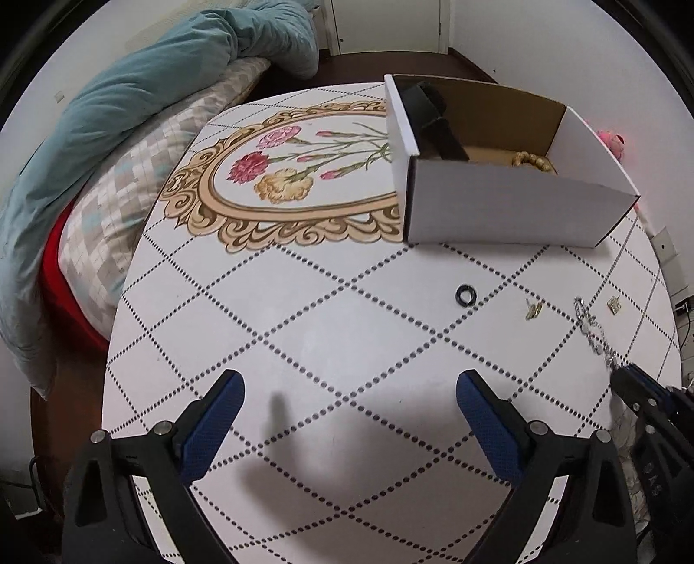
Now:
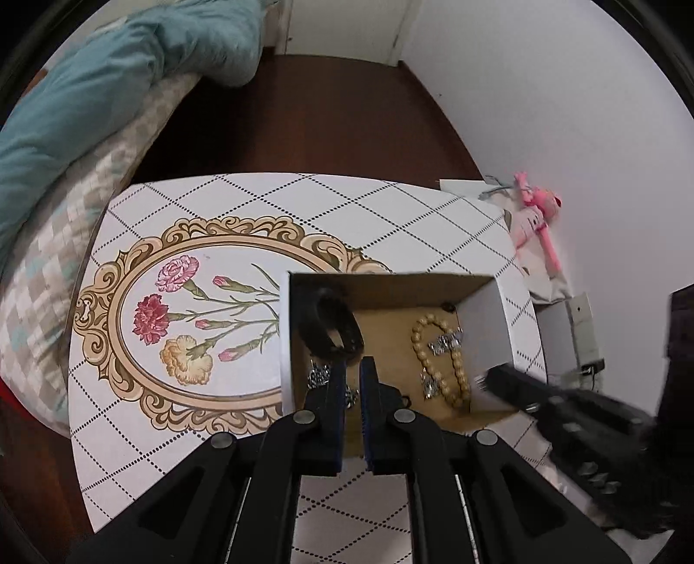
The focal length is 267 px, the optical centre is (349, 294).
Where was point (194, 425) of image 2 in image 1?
[281, 238]
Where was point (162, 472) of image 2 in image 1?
[219, 306]
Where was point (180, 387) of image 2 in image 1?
[272, 206]
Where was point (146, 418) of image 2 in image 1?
[221, 245]
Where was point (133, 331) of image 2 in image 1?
[228, 178]
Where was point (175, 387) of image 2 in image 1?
[266, 207]
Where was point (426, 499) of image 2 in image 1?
on the gripper
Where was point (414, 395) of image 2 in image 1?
hidden
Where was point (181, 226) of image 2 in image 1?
[282, 114]
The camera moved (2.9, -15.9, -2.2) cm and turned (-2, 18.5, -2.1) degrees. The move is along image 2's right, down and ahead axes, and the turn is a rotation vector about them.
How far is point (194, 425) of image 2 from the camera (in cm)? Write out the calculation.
In image 1: (281, 238)
Lens distortion: too large to triangulate
Depth ~ 17.8 cm
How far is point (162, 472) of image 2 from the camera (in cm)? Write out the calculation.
In image 1: (219, 306)
Lens distortion: too large to triangulate
Depth ~ 15.1 cm
